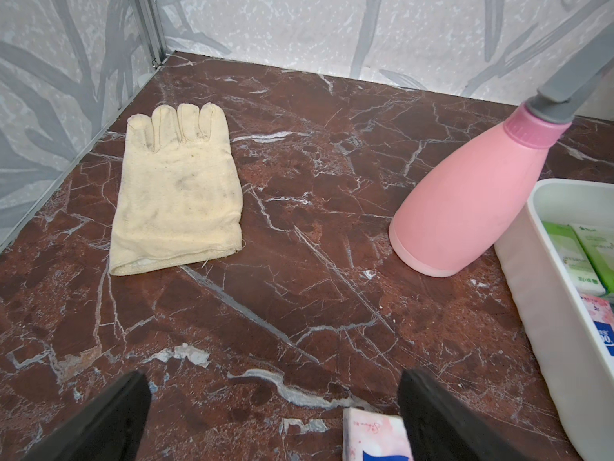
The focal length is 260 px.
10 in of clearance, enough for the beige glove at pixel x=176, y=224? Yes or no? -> Yes
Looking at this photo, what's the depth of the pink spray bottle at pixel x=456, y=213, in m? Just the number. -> 0.214
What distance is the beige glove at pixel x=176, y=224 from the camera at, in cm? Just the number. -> 28.5
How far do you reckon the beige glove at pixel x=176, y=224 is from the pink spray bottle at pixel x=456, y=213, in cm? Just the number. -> 26.3
